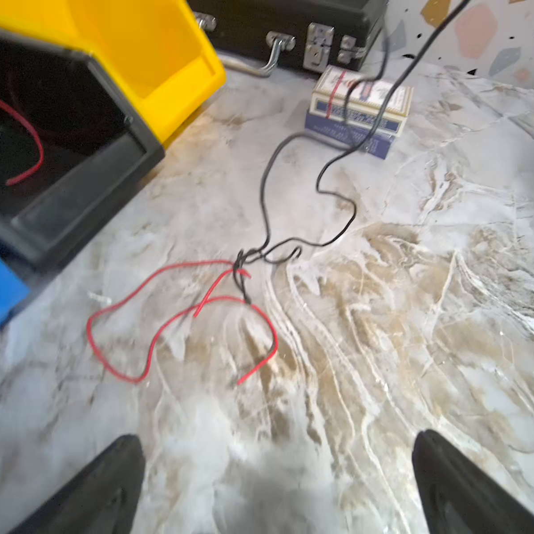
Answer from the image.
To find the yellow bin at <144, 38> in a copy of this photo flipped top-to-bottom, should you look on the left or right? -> Left.
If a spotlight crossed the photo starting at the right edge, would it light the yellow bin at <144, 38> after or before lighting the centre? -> After.
